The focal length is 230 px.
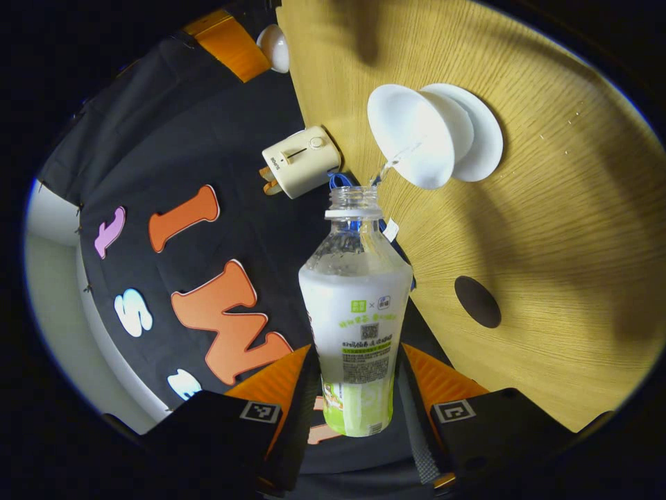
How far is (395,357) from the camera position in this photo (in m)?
0.109

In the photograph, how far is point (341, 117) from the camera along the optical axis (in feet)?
1.091

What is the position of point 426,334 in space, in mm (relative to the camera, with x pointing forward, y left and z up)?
(570, -271, -284)

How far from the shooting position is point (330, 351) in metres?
0.101

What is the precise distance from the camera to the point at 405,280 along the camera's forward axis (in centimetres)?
9.3

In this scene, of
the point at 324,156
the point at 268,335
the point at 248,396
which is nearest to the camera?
the point at 248,396

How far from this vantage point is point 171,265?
0.582m

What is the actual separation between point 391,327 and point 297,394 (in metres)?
0.058

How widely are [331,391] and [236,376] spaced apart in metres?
0.617

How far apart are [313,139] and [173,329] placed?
0.766m

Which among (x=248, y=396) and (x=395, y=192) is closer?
(x=248, y=396)

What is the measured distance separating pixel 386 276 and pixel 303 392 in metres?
0.073

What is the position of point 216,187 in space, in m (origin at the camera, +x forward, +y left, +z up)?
(0.550, 0.338, 0.203)

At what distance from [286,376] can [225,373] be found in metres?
0.637

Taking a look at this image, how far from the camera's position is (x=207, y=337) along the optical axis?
557 millimetres

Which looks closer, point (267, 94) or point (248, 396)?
point (248, 396)

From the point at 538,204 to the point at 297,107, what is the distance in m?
0.667

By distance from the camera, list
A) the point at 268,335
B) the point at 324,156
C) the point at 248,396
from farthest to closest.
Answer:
the point at 268,335
the point at 324,156
the point at 248,396

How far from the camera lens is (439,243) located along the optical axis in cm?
28.0

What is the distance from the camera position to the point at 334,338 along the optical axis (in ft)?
0.319

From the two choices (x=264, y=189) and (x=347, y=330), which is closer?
(x=347, y=330)

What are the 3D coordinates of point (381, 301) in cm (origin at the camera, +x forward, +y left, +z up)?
(8.9, -2.0, -2.4)

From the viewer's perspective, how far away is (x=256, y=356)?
54.0 cm
